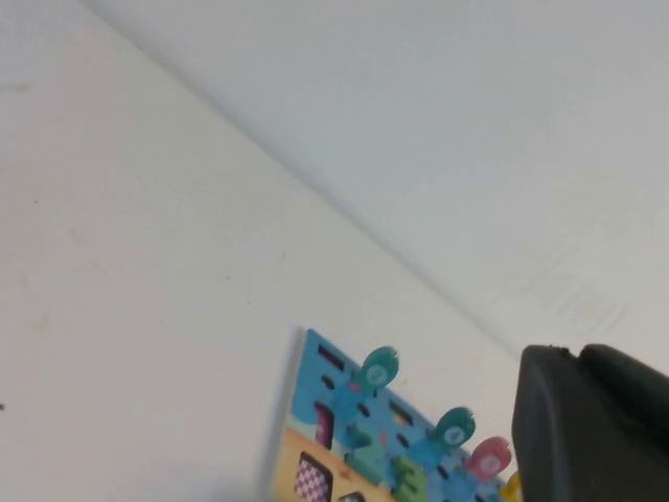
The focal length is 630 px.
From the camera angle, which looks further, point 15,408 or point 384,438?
point 384,438

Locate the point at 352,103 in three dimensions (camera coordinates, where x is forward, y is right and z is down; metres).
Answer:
(0.712, 0.018, -0.172)

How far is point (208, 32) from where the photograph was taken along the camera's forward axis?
2.218ft

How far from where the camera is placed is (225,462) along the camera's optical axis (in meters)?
0.324

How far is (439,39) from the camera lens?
67.7 centimetres

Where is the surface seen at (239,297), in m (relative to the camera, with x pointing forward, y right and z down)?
(0.456, -0.069, 0.029)

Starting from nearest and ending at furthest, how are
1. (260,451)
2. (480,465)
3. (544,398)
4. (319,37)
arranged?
(544,398) < (260,451) < (480,465) < (319,37)

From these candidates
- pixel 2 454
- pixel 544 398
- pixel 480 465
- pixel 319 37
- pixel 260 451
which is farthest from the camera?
pixel 319 37

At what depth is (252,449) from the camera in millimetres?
345

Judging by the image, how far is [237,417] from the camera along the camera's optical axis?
0.356 meters

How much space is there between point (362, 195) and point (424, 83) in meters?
0.149

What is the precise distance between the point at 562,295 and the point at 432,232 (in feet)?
0.661

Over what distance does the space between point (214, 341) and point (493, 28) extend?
468 millimetres

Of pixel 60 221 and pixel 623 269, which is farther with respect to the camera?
pixel 623 269

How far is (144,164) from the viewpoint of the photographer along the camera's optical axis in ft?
1.678

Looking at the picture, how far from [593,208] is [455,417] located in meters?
0.408

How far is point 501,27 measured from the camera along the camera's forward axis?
2.199 ft

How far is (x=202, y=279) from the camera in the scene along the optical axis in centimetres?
43.8

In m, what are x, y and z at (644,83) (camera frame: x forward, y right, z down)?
(0.699, 0.335, -0.190)

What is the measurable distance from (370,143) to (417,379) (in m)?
0.291

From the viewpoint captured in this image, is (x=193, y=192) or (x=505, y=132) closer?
(x=193, y=192)

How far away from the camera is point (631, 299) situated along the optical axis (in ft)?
2.758
